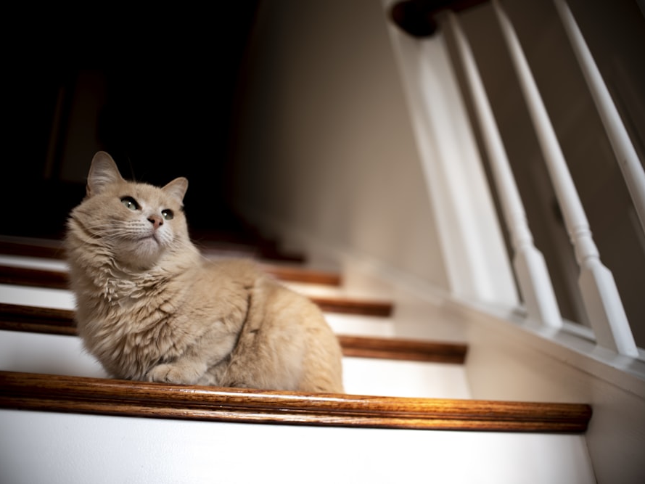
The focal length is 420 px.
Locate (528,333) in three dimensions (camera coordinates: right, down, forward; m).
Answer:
(0.51, 0.23, 1.04)

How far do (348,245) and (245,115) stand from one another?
9.01 feet

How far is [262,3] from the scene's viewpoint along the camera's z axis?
383cm

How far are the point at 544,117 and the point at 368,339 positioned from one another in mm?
753

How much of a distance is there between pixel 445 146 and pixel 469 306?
0.57m

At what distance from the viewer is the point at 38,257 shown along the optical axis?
54.0 inches

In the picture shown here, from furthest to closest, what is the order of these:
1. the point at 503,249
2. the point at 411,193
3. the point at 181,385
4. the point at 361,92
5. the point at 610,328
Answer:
1. the point at 361,92
2. the point at 411,193
3. the point at 503,249
4. the point at 610,328
5. the point at 181,385

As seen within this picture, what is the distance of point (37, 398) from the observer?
2.15 feet

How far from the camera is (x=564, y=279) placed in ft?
5.45

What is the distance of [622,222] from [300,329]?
1.14 meters

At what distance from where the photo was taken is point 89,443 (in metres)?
0.66

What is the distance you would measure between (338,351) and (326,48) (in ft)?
7.55

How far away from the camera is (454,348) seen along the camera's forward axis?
1.26 metres

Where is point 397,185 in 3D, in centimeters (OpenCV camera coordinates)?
(32, -24, 177)

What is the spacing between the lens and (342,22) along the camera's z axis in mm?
2415

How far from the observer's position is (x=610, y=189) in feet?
4.54

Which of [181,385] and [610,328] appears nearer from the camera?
[181,385]

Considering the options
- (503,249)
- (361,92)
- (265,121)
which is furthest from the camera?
(265,121)

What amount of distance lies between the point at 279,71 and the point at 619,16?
308cm

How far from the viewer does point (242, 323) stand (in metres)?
0.85

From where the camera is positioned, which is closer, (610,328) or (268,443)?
(268,443)

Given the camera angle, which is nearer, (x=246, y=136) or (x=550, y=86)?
(x=550, y=86)

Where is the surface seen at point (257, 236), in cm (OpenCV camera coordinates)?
(-47, -4, 298)
